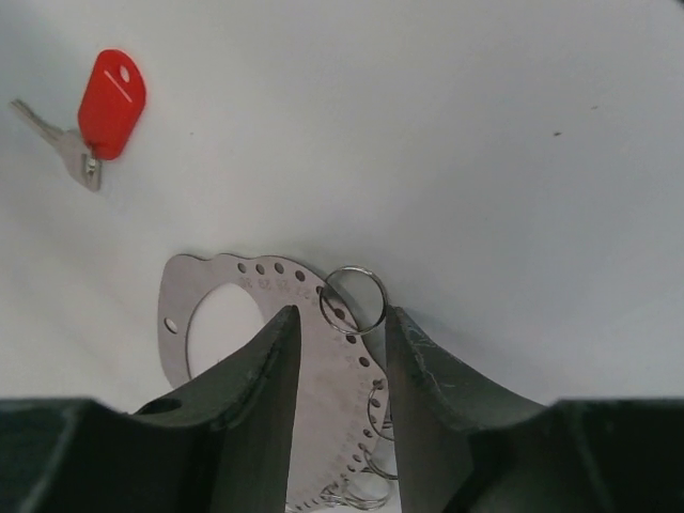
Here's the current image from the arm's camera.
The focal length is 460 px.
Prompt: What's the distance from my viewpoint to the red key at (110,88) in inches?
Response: 6.4 inches.

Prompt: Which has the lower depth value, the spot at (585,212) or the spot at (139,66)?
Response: The spot at (585,212).

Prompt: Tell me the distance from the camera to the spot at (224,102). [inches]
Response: 5.7 inches.

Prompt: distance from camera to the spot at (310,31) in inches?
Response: 4.7 inches.

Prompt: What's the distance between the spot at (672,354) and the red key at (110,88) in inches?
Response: 7.5 inches.

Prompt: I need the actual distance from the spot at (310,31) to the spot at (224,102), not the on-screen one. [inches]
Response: 1.5 inches.

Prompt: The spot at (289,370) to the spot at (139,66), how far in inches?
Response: 4.5 inches.

